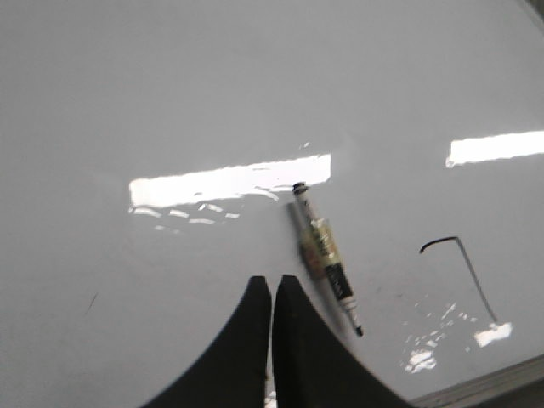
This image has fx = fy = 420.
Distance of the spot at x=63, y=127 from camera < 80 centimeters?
Yes
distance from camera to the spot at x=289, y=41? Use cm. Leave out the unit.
48.2
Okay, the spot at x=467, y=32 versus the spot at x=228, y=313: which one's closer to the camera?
spot at x=228, y=313
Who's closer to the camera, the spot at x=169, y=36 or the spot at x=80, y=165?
spot at x=80, y=165
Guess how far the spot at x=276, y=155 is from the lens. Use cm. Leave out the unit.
40.7
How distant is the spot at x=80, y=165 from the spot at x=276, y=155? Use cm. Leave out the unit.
17.4
